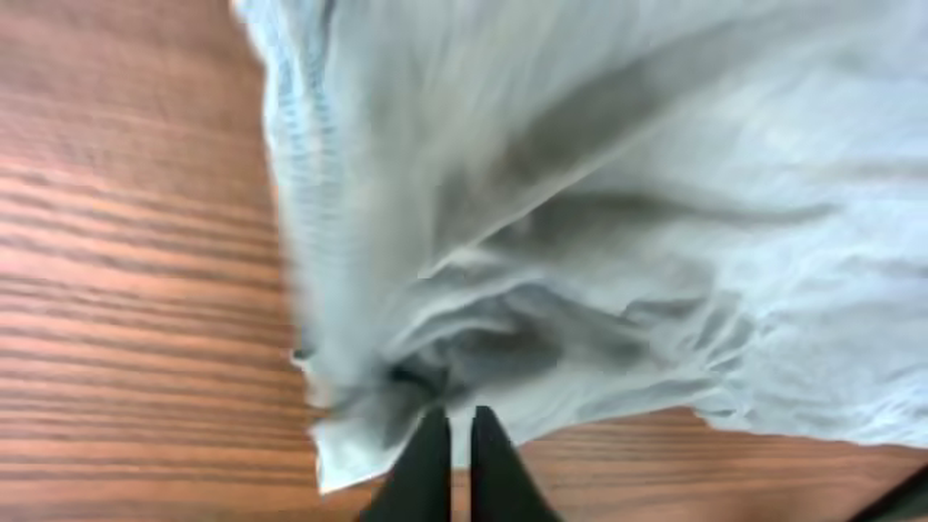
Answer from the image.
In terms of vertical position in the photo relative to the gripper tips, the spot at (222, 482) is further down.
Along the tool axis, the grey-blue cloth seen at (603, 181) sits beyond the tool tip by 67 millimeters.
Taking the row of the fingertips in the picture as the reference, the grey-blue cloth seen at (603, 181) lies above it.
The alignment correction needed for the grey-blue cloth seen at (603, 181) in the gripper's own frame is 42 millimeters right and 32 millimeters up.
